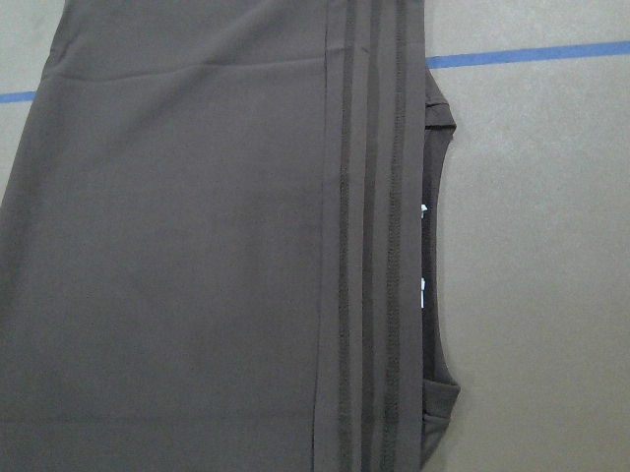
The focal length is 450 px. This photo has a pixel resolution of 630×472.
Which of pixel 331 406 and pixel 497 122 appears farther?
pixel 497 122

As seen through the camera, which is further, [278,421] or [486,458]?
[278,421]

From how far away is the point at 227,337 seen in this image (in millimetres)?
300

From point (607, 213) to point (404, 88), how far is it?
0.509 feet

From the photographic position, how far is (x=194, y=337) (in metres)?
0.305

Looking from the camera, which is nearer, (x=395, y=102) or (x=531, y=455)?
(x=531, y=455)

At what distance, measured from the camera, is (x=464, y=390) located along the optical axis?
26.0 centimetres

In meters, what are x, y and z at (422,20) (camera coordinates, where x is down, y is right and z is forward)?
(-0.162, 0.080, 0.344)

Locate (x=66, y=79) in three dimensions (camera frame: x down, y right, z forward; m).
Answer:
(-0.140, -0.225, 0.409)

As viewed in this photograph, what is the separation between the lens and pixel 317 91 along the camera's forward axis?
345mm

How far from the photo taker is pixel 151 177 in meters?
0.354

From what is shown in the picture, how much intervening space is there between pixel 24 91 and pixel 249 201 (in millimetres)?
263

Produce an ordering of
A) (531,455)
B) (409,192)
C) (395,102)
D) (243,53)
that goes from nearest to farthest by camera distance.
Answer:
(531,455) < (409,192) < (395,102) < (243,53)

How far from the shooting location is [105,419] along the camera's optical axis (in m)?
0.300

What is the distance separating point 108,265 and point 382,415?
0.221 meters

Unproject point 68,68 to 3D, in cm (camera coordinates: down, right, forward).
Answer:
(-15.1, -22.6, 41.3)

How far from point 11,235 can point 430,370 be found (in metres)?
0.337

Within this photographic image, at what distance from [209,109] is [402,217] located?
0.179m

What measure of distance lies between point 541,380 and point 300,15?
31.9 centimetres

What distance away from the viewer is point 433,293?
27.9 cm

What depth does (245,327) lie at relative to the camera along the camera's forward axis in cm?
29.9

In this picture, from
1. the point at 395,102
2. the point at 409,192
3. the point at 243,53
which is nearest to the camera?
the point at 409,192

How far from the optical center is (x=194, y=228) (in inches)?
13.05
